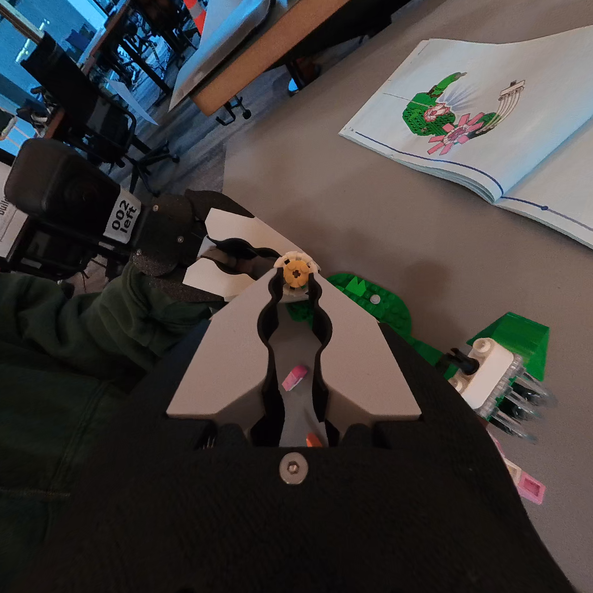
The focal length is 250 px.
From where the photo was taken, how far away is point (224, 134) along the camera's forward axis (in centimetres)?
203.3

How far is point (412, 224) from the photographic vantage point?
0.213m

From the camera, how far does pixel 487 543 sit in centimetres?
4.1

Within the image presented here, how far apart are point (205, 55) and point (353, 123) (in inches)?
9.97

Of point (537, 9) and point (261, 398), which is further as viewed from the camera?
point (537, 9)

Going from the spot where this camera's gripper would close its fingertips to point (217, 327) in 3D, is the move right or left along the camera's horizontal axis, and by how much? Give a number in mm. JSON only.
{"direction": "left", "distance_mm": 29}

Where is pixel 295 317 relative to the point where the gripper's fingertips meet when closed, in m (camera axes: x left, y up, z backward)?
(0.001, -0.032, -0.057)

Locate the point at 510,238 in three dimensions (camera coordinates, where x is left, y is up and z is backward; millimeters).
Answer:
(-148, 40, -172)

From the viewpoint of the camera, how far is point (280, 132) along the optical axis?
0.366 metres

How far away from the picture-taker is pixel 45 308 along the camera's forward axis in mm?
307

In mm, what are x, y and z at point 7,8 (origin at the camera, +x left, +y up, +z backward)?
(4483, 4474, -3865)

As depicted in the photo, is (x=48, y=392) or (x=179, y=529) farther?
(x=48, y=392)

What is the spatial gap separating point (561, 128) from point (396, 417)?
0.764 feet

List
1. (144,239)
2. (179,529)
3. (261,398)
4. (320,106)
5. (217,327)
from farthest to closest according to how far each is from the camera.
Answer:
(320,106)
(144,239)
(217,327)
(261,398)
(179,529)

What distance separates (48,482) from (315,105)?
1.640 ft

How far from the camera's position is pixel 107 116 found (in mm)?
2054

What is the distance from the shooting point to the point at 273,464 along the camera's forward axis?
51mm

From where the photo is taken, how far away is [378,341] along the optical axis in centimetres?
8.6

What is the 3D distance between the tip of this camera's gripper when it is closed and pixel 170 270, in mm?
110

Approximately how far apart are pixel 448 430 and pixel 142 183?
3.316m

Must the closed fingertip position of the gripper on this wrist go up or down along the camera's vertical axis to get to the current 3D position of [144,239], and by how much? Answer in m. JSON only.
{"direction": "up", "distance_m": 0.034}

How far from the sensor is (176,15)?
2982 millimetres

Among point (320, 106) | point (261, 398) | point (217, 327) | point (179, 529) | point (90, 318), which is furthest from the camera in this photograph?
point (320, 106)

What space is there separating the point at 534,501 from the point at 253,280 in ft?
0.651

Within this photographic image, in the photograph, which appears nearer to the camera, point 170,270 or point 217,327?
point 217,327

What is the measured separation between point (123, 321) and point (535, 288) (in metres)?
0.352

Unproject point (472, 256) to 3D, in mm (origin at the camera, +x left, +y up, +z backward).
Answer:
(-128, 29, -181)
